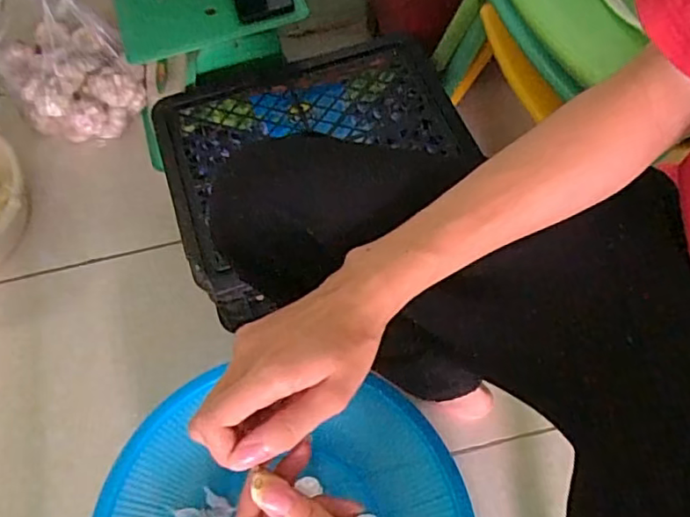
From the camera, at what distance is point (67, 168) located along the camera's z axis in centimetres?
99.9

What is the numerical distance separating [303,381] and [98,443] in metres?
0.592

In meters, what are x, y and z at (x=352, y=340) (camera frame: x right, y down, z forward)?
(0.004, 0.048, 0.353)

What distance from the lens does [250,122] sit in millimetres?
825

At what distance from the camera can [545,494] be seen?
758mm

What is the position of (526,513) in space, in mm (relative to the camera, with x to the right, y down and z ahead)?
(223, 314, 752)

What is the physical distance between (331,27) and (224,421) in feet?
3.259

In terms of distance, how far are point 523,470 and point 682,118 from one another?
21.16 inches

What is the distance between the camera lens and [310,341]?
34.1 cm

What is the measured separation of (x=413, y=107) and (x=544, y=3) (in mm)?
278

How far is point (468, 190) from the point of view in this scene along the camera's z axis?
397 millimetres

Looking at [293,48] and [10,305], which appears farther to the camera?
[293,48]

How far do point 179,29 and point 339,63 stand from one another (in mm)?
239

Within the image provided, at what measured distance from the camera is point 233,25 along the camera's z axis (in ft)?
2.499

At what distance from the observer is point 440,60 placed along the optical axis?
869mm

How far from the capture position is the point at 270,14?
761 millimetres

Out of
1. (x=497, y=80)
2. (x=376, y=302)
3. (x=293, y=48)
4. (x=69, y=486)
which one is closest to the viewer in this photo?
(x=376, y=302)

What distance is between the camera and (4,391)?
84.2 cm

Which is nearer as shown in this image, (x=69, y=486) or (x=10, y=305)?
(x=69, y=486)

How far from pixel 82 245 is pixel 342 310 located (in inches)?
28.03

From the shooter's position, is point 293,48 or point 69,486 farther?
point 293,48

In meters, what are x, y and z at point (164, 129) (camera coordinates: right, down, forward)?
(-0.259, -0.186, 0.819)

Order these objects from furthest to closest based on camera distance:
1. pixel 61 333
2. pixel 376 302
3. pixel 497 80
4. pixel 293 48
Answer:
1. pixel 293 48
2. pixel 497 80
3. pixel 61 333
4. pixel 376 302
